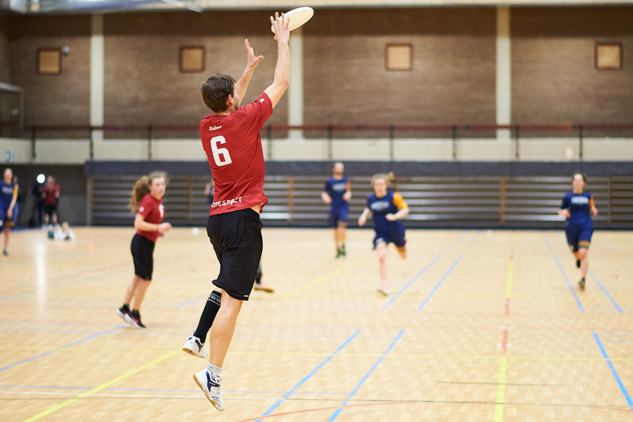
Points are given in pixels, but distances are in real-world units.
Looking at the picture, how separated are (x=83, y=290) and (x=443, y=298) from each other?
6021 millimetres

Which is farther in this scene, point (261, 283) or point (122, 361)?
point (261, 283)

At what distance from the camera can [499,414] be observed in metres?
5.74

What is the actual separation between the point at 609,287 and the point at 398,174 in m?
16.3

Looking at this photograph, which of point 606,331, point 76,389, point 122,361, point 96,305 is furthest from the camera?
point 96,305

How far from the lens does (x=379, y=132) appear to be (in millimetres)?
29862

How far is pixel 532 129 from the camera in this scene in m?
29.1

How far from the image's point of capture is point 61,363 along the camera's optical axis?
7.59m

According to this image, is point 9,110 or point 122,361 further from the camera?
point 9,110

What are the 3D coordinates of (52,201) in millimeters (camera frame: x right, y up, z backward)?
(-9100, 318, -26406)

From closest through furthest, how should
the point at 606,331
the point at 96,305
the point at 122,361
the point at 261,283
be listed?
the point at 122,361
the point at 606,331
the point at 96,305
the point at 261,283

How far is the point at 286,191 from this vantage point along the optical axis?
30.6 metres

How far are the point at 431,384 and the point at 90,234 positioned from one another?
22.1 metres

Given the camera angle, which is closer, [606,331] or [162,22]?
[606,331]

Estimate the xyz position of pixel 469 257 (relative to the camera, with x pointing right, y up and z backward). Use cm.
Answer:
(378, -115, -1896)

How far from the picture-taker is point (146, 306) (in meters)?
11.3

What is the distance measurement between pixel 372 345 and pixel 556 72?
23320mm

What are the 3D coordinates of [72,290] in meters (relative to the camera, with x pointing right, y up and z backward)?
(-4.13, -1.34, -13.01)

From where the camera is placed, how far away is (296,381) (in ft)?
22.5

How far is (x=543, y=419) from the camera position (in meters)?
5.61

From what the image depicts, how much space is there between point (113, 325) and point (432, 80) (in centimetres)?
2220

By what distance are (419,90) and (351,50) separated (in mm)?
3114

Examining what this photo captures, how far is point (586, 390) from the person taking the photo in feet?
21.3
